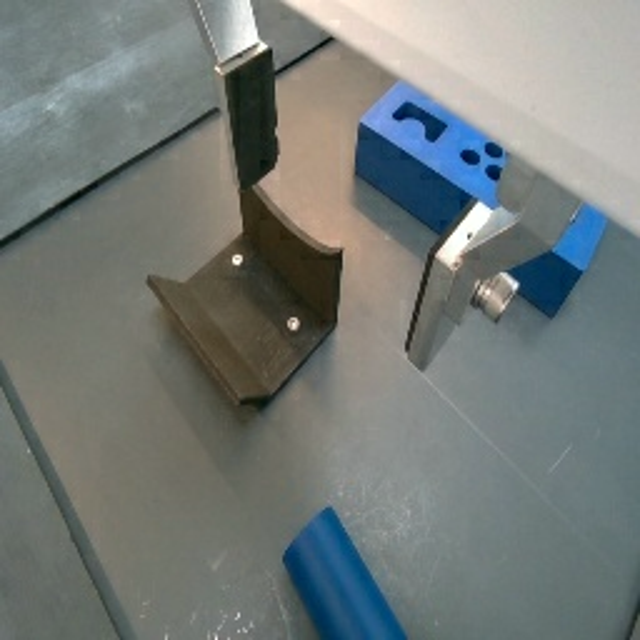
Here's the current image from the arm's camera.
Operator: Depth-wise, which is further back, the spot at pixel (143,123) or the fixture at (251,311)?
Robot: the spot at pixel (143,123)
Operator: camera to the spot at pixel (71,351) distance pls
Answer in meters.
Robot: approx. 0.329 m
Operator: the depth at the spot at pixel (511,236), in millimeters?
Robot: approx. 92 mm
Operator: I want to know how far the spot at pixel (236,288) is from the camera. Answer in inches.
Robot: approx. 13.8 in
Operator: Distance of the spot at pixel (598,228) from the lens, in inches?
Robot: approx. 13.1 in
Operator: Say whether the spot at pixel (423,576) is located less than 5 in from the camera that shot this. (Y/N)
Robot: N
